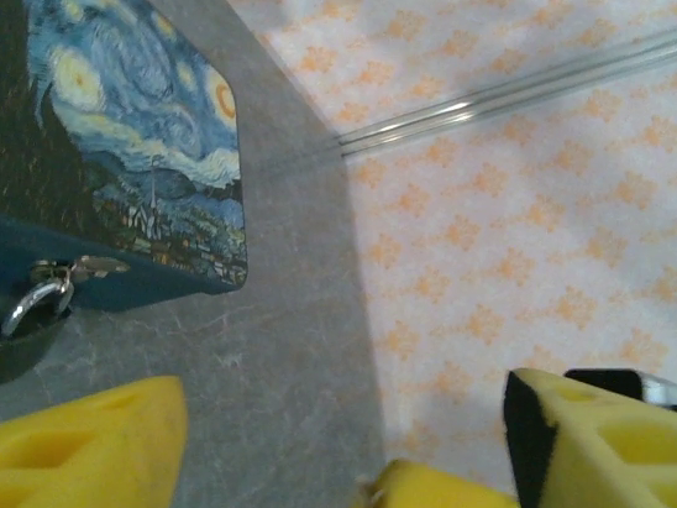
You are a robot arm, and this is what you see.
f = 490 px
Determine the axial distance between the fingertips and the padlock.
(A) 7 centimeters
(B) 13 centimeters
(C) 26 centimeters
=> A
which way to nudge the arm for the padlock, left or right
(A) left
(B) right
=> A
